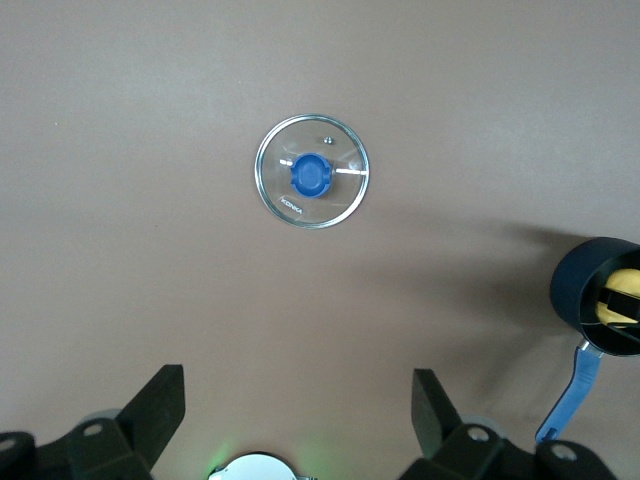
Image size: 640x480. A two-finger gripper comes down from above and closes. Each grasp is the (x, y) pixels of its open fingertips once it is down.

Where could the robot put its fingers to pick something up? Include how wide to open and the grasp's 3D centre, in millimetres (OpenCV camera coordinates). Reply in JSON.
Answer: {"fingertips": [[287, 160], [335, 187]], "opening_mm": 79, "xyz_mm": [-17, -102, 563]}

